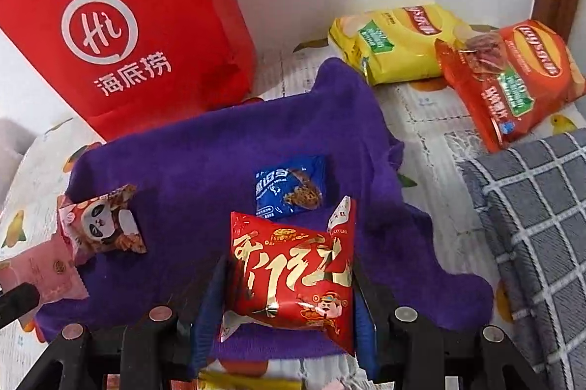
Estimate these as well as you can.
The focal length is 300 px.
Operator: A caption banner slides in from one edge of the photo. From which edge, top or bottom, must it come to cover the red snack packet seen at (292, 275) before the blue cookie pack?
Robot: bottom
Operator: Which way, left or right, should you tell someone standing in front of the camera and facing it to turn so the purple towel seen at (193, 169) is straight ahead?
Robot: right
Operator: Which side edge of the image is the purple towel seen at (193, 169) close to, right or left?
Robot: left
